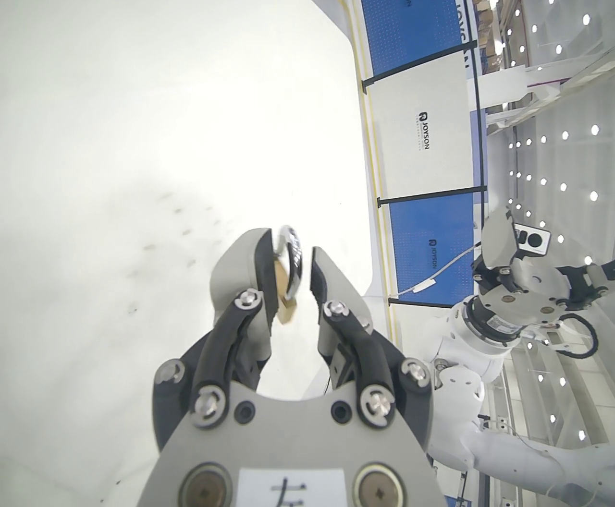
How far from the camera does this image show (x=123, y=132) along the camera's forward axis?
0.469 ft

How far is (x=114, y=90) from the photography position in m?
0.137

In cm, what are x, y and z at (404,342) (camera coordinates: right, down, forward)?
(155.4, 131.5, 334.5)

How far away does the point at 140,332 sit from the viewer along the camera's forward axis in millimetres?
156

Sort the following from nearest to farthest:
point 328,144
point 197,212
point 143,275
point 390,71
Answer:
point 143,275
point 197,212
point 328,144
point 390,71

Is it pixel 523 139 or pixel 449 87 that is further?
pixel 523 139

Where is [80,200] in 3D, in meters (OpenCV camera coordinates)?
(-0.126, -0.031, 0.126)

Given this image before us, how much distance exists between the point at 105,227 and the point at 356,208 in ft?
1.507

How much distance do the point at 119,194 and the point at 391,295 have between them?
3.478 metres

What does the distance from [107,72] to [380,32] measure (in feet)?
9.936

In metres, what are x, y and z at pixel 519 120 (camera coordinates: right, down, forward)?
(4.954, -2.982, 4.756)

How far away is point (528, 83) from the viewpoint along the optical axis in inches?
148.19

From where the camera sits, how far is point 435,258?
103.80 inches

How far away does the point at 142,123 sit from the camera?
0.152 metres

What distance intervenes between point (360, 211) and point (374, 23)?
2.758m

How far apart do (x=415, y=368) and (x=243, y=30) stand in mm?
326

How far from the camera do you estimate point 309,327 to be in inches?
14.17

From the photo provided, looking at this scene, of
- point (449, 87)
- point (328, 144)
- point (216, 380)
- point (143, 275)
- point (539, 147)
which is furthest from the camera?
point (539, 147)

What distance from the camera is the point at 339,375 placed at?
8.4 cm

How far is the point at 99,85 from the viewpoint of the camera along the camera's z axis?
130 millimetres

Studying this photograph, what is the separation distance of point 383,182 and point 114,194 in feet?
9.481

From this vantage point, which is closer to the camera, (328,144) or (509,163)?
(328,144)

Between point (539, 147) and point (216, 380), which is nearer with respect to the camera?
point (216, 380)
